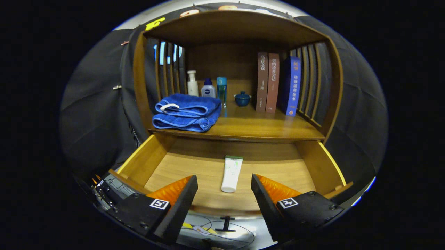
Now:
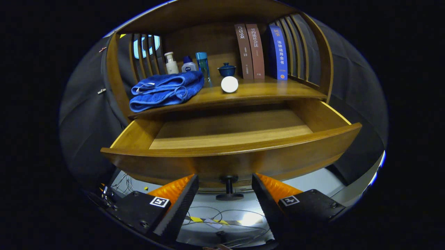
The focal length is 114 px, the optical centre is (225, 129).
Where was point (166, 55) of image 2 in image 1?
[189, 72]
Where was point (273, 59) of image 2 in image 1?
[286, 93]
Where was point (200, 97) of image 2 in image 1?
[217, 128]
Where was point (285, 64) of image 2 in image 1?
[296, 100]
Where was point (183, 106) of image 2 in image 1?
[202, 135]
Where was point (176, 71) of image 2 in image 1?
[196, 92]
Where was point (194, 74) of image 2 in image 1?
[214, 103]
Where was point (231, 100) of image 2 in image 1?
[243, 137]
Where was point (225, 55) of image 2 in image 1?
[243, 81]
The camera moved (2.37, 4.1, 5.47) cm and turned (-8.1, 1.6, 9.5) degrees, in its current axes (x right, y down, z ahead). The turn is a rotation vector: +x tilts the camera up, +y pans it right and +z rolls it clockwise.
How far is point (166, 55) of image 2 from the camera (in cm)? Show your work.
Match in image 1: (189, 72)
Lens distortion: too large to triangulate
Depth ≈ 29.4 cm
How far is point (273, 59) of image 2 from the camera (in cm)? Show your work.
Match in image 1: (286, 93)
Lens distortion: too large to triangulate
Depth ≈ 30.3 cm
